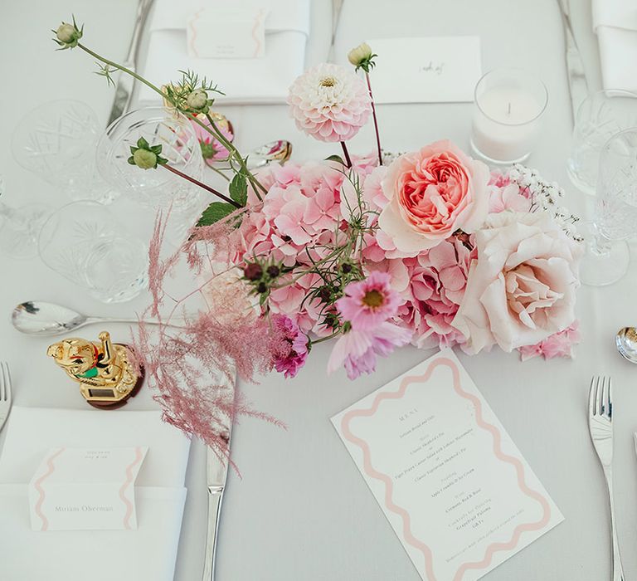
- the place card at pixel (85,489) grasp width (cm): 8.8
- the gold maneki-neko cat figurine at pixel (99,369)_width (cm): 5.0
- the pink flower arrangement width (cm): 31.0
